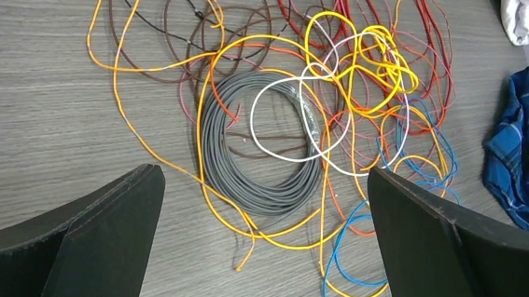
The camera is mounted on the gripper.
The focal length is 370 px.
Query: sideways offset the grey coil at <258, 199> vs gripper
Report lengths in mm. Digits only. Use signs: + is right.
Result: -7
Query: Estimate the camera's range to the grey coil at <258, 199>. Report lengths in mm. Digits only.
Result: 288
